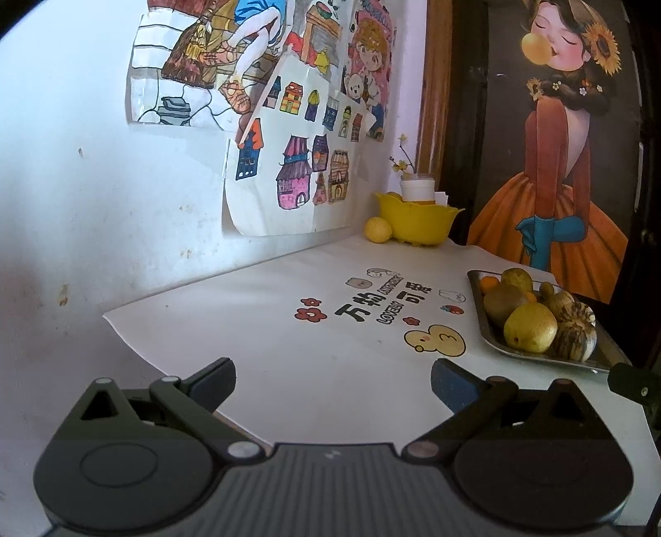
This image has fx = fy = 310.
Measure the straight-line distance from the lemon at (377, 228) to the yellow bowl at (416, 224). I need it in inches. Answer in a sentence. A string stretched from the lemon at (377, 228) to the yellow bowl at (416, 224) would measure 3.5 inches.
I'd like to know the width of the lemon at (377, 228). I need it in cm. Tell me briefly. The lemon at (377, 228) has a width of 5.9 centimetres.
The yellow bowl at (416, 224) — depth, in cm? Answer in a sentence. The camera is separated from the yellow bowl at (416, 224) by 64.2 centimetres.
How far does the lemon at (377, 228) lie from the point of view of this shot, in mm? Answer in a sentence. In this image, the depth of the lemon at (377, 228) is roughly 640 millimetres.
